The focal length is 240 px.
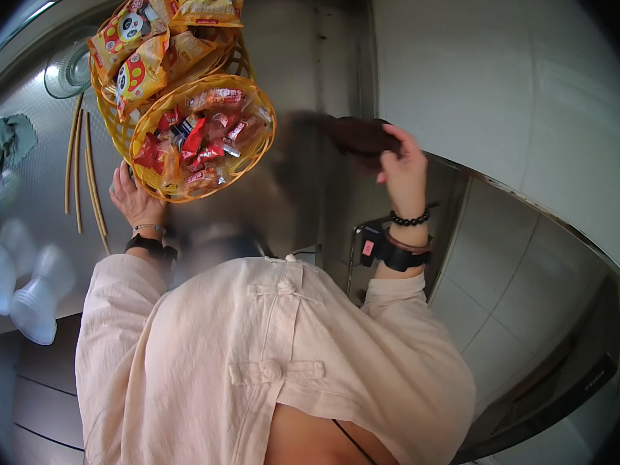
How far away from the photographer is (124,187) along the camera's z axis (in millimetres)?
294

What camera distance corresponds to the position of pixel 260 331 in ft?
0.607

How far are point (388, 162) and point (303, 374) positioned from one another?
0.875ft

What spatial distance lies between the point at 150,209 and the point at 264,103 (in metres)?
0.254

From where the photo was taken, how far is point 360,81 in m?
0.427

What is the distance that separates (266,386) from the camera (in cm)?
15.3

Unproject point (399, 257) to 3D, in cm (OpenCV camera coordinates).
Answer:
(13.0, 3.5, 32.5)

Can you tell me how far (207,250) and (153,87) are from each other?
1.402 feet

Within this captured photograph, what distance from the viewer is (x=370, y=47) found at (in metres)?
0.356

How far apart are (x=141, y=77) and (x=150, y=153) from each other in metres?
0.097

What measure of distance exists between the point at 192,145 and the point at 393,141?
0.862ft

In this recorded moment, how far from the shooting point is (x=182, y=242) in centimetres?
51.7

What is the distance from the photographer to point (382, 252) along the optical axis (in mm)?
347

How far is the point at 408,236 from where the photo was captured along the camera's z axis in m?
0.303

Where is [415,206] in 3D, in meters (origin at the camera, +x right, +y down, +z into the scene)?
(0.138, -0.034, 0.288)

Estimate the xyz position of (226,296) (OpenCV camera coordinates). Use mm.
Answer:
(-82, 62, 217)

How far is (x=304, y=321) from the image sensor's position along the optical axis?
7.80 inches

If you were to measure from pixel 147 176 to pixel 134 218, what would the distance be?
0.138 metres
